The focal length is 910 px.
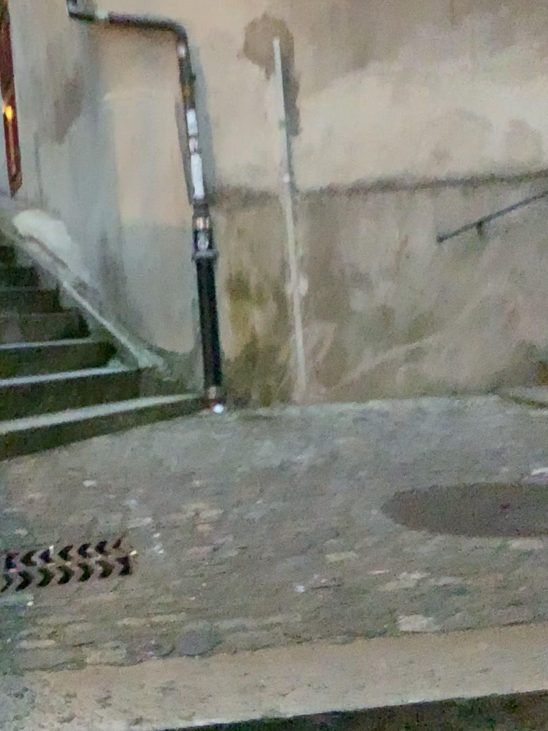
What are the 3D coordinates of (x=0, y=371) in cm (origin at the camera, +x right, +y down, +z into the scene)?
(-142, 3, 469)

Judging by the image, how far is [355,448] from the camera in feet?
12.4

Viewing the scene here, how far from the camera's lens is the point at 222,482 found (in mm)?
3319

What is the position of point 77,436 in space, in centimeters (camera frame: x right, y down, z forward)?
(-95, 34, 437)

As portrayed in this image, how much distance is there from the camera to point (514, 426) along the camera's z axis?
3.95m

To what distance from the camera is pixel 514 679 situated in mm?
1630

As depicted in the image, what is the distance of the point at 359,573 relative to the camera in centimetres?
223

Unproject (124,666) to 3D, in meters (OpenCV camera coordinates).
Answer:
(-0.28, 0.57, 1.74)

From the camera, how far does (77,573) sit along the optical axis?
2.42 metres

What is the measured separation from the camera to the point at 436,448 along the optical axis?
365cm

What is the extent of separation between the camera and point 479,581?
82.9 inches

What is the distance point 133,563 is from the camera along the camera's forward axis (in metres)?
2.46

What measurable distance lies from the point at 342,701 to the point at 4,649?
0.73m
